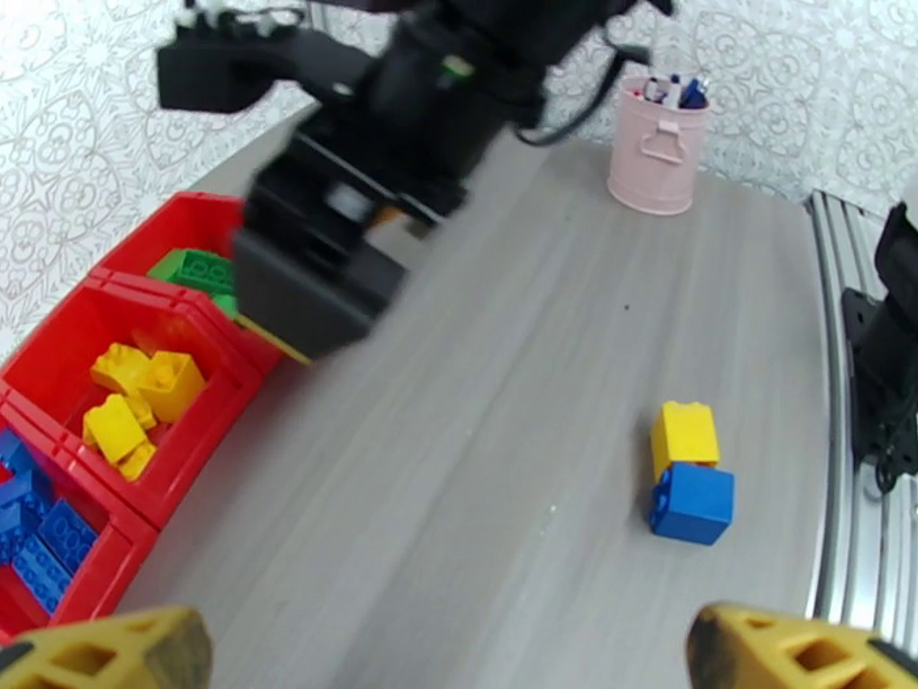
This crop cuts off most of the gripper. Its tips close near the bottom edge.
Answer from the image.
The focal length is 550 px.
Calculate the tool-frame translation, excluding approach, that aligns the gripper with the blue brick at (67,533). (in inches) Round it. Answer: Left by 9 inches, down by 5 inches
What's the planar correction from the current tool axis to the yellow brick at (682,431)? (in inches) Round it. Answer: Right by 6 inches, down by 3 inches
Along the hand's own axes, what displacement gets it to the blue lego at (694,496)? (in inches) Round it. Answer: Right by 5 inches, down by 4 inches, forward by 6 inches
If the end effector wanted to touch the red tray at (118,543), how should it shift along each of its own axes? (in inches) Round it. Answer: Left by 7 inches, down by 5 inches, forward by 5 inches
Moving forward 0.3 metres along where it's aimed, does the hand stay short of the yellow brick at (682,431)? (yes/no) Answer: No
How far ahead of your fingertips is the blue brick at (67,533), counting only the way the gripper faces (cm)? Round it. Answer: 15 centimetres
